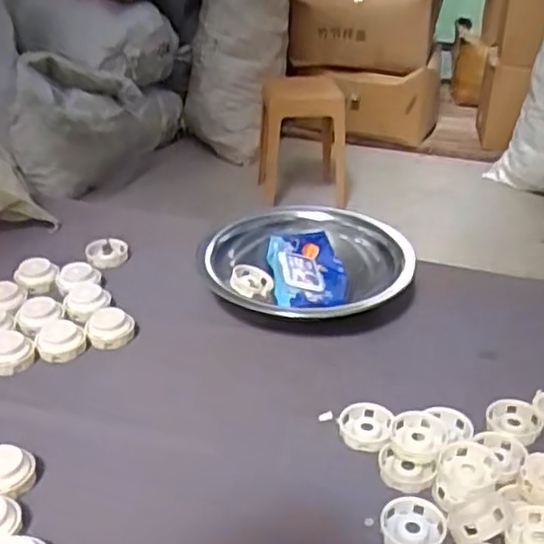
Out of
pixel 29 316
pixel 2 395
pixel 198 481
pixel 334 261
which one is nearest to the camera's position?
pixel 198 481

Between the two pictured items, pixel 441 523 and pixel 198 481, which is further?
pixel 198 481

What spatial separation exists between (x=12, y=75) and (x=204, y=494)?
1890 mm

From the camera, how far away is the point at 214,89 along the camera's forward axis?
2.52m

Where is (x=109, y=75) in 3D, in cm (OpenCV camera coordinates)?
(-49.0, -58.6, 222.5)

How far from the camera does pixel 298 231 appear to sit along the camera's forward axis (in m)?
1.01

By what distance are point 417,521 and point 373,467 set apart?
3.02 inches

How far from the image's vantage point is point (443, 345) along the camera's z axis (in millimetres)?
961

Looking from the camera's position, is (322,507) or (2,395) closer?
(322,507)

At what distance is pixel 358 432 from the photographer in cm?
73.8

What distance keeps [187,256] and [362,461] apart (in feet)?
1.51

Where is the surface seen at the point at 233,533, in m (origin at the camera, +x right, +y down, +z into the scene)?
(-0.036, 0.246, 0.639)

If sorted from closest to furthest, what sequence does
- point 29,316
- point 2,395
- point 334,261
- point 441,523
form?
point 441,523, point 2,395, point 29,316, point 334,261

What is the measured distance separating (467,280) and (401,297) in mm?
162

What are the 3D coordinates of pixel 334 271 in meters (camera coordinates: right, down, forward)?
(0.088, 0.002, 0.985)

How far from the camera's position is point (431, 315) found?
0.98 meters

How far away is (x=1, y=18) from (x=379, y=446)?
2.00 meters

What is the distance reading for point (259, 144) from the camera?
2.45 metres

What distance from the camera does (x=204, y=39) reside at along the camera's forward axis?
233.4 centimetres

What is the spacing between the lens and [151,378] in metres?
0.82

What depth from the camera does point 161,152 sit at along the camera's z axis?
2861 millimetres

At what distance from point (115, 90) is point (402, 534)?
73.55 inches

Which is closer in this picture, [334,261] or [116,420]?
[116,420]
